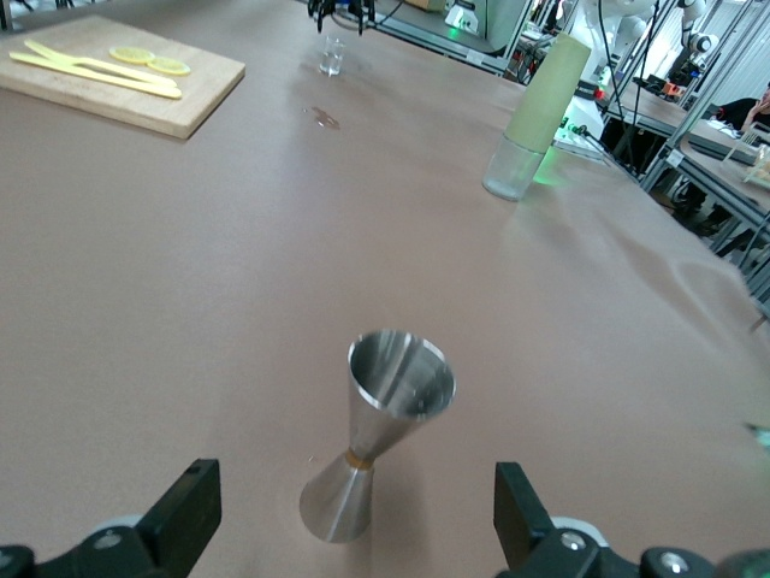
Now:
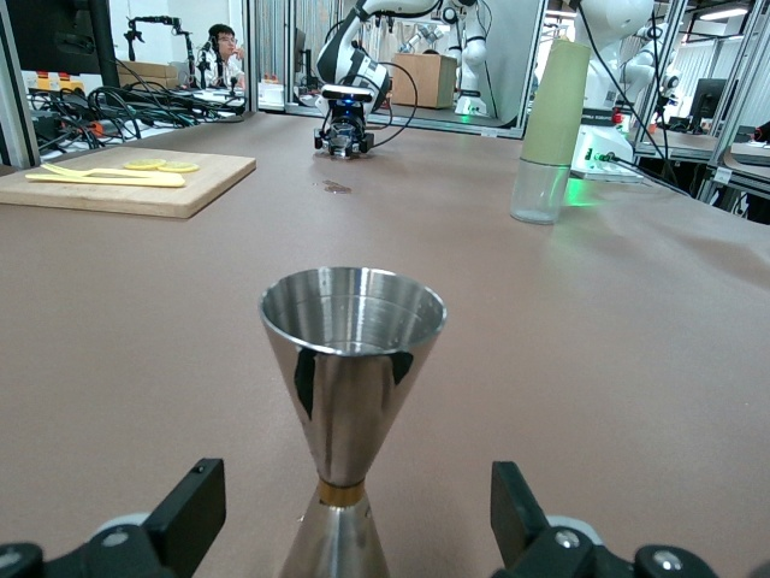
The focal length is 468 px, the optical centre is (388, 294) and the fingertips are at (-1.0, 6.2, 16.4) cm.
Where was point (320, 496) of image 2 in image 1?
[346, 459]
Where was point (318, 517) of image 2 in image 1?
[341, 470]
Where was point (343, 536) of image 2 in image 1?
[355, 486]
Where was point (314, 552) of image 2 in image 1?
[333, 490]
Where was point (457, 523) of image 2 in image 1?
[414, 471]
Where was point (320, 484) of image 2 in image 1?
[348, 452]
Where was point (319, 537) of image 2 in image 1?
[338, 483]
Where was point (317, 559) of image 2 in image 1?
[333, 495]
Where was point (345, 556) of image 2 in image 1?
[353, 498]
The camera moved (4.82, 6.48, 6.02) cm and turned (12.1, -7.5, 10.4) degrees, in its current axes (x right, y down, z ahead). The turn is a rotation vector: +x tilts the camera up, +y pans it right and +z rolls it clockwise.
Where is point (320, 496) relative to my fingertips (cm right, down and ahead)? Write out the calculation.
Match in image 1: (346, 459)
Lens distortion: small
With the camera's turn undone = (346, 459) rotated by (-12.1, 7.5, -10.4) degrees = (449, 581)
Parallax in x = 449 - 320 = 129 px
Pixels from centre = 449 - 388 = 61 px
Depth = (focal length * move right - pixels from centre * move ahead) / parallax = (468 * 4.82 - 61 * 6.02) / 129 = (2255.76 - 367.22) / 129 = 1888.54 / 129 = 14.6 cm
Right of the camera = (x - centre x) * depth / focal length = (320 - 388) * 14.6 / 468 = -2.1 cm
Down from the camera = (y - centre y) * depth / focal length = (496 - 294) * 14.6 / 468 = 6.3 cm
Offset = (right, down, depth) - fingertips = (-2.1, 6.3, 14.6) - (-1.0, 6.2, 16.4) = (-1.1, 0.1, -1.8) cm
Between the fingers? yes
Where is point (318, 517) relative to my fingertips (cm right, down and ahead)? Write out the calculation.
Match in image 1: (341, 470)
Lens distortion: small
With the camera's turn undone = (341, 470) rotated by (-12.1, 7.5, -10.4) degrees = (446, 595)
Parallax in x = 446 - 318 = 128 px
Pixels from centre = 446 - 388 = 58 px
Depth = (focal length * move right - pixels from centre * move ahead) / parallax = (468 * 4.82 - 58 * 6.02) / 128 = (2255.76 - 349.16) / 128 = 1906.6 / 128 = 14.9 cm
Right of the camera = (x - centre x) * depth / focal length = (318 - 388) * 14.9 / 468 = -2.2 cm
Down from the camera = (y - centre y) * depth / focal length = (517 - 294) * 14.9 / 468 = 7.1 cm
Offset = (right, down, depth) - fingertips = (-2.2, 7.1, 14.9) - (-1.0, 6.2, 16.4) = (-1.2, 0.9, -1.5) cm
Between the fingers? yes
